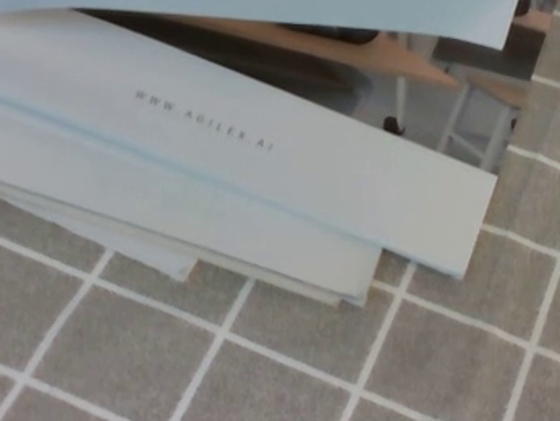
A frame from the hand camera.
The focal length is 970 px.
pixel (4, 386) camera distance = 0.305 m
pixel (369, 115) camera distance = 0.353 m
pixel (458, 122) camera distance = 0.356 m
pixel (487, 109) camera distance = 0.361 m
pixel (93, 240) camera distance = 0.332 m
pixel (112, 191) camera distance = 0.336 m
